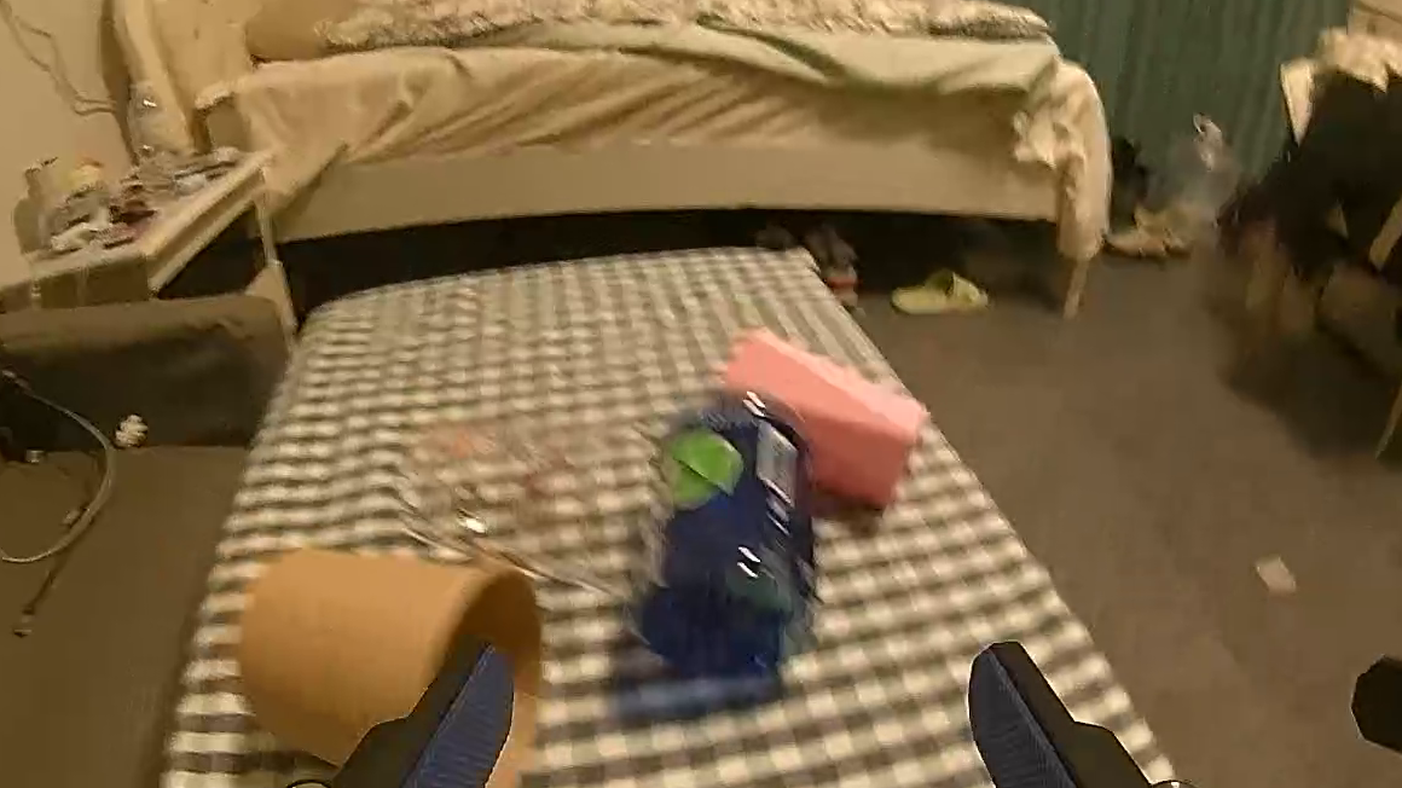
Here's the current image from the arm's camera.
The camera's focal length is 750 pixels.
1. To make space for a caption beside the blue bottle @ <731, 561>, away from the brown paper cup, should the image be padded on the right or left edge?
right
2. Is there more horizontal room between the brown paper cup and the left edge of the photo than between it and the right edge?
no
